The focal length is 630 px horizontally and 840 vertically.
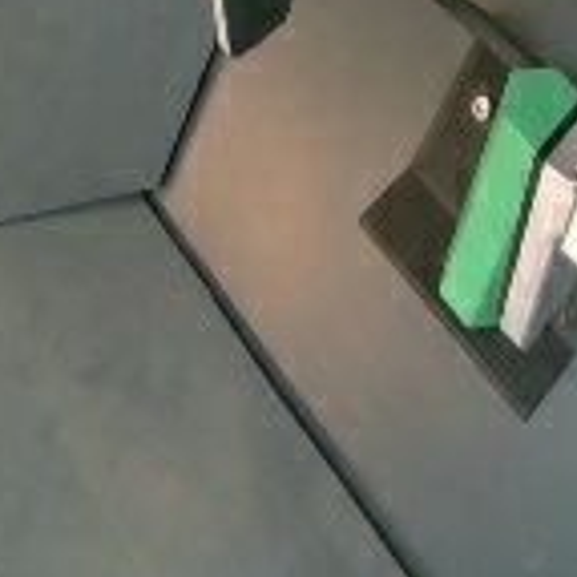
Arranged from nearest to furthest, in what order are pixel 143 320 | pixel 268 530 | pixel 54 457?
pixel 268 530
pixel 54 457
pixel 143 320

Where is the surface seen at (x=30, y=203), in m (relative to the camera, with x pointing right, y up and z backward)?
(-0.190, 0.047, -0.483)

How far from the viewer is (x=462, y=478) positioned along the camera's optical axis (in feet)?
1.195

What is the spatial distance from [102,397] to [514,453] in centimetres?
26.7

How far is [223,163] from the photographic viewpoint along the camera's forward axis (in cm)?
44.7

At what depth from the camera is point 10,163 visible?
0.469 m

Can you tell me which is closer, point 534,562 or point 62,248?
point 534,562

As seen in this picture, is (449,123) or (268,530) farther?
(268,530)

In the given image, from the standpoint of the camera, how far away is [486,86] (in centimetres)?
32.6

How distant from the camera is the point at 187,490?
410 millimetres

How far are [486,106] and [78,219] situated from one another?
310mm

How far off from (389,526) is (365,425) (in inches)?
1.97

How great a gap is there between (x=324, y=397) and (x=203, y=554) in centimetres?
10.4

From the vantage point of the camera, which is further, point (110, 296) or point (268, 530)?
point (110, 296)

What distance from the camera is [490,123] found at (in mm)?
327

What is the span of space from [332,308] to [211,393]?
0.309 ft

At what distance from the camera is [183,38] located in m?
0.431

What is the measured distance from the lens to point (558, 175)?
0.101 meters

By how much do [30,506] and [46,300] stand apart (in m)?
0.109

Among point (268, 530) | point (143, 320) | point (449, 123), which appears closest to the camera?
point (449, 123)

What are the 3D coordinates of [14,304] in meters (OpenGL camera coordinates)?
(-0.194, -0.008, -0.466)

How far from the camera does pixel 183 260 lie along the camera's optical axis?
468 millimetres

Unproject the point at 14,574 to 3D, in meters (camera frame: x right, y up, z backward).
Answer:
(-0.166, -0.131, -0.402)
